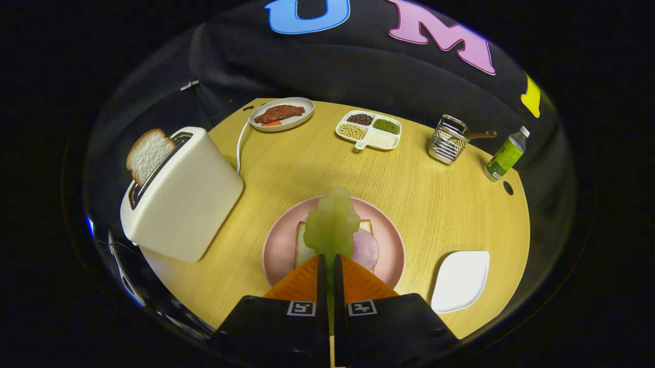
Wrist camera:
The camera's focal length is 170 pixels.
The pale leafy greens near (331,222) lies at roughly 16.1 centimeters from the camera.
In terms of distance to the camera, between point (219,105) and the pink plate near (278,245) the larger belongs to point (219,105).
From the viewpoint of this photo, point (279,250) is 21.3 centimeters away.
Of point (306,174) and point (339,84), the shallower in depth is point (306,174).
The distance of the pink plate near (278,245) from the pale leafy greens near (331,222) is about 10.8 centimeters.
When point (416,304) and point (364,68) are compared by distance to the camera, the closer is point (416,304).
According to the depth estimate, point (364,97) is 48.6 centimeters from the camera.
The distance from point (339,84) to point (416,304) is 63.4 centimeters.
